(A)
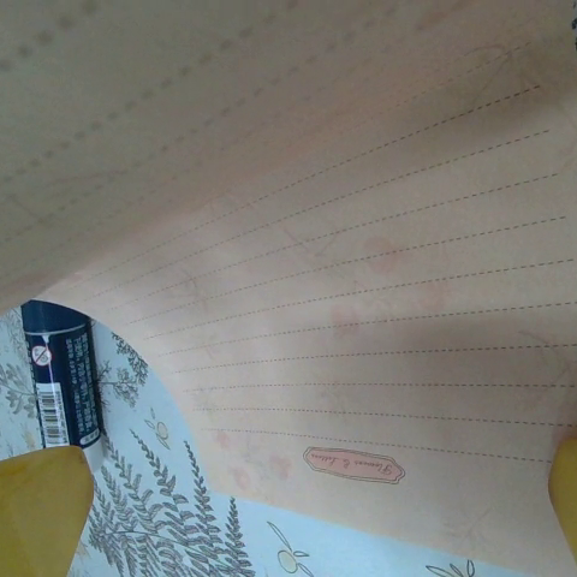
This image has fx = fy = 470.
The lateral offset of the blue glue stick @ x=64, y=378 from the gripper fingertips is 114 millimetres to the left.
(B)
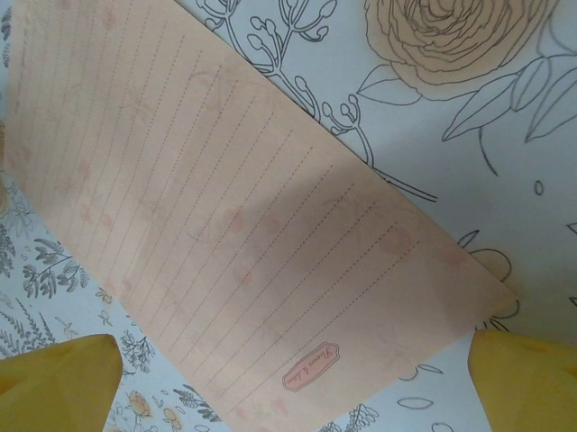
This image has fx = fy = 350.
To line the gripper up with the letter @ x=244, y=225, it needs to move 17 millimetres to the left.
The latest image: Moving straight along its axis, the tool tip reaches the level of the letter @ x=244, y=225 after 41 millimetres.
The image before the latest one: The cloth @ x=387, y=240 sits 52 millimetres from the gripper's fingertips.
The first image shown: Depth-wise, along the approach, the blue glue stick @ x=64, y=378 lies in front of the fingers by 103 millimetres.
